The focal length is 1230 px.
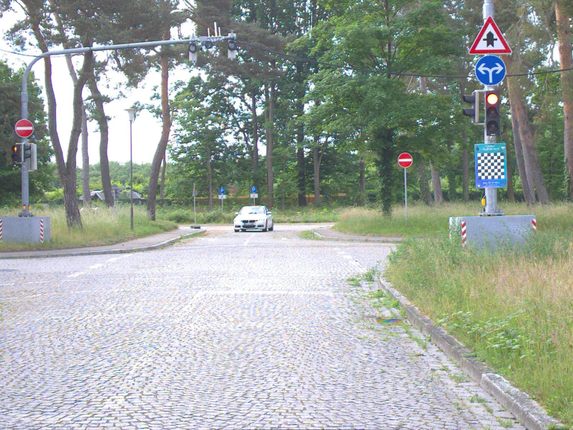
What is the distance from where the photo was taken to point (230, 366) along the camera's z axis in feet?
37.0

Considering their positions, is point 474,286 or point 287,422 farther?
point 474,286

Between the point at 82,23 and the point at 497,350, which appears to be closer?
the point at 497,350

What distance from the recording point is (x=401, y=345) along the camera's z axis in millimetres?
13551

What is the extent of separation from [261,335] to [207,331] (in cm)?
70

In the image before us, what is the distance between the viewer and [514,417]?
9.16 metres

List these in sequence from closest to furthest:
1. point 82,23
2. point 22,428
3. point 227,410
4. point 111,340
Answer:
point 22,428 < point 227,410 < point 111,340 < point 82,23

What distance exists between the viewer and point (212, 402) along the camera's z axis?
9397 millimetres

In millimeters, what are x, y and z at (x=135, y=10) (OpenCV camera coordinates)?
(-5768, -7740, 46943)

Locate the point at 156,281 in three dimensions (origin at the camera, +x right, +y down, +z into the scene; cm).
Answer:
(-250, 126, 2355)

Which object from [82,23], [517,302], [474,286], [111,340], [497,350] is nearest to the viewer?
[497,350]

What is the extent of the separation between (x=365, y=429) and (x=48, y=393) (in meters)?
3.01

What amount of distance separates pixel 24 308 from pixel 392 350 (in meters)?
8.01

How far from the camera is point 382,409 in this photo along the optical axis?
9229 mm

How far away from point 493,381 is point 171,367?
2.88 m

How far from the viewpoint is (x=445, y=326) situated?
14.5m

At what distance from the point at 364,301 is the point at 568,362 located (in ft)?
31.1

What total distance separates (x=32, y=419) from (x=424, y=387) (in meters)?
3.46

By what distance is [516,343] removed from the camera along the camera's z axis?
35.7 ft

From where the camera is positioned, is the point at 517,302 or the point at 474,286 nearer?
the point at 517,302

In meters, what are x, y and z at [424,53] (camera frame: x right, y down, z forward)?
(6.18, -7.15, 54.82)

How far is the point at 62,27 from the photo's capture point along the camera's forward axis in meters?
41.9

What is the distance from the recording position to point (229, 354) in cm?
1209
